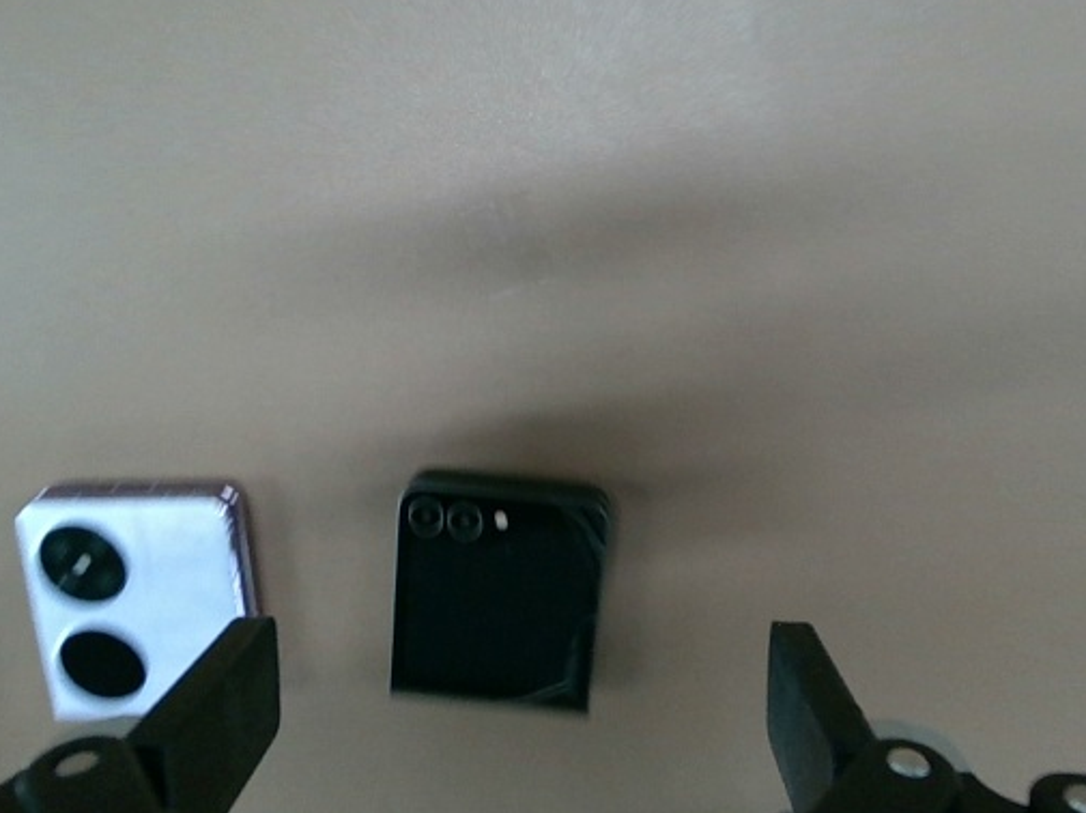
- Suppose the image were accidentally flipped horizontally. Would the lilac-white phone located at (140,592) then show up to the right or left of the black folded phone located at (497,592)?
[A] left
[B] right
- B
- To make the black folded phone located at (497,592) bump the lilac-white phone located at (140,592) by a sideways shove, should the shove go rightward or leftward, as the camera sees it?
[A] leftward
[B] rightward
- A
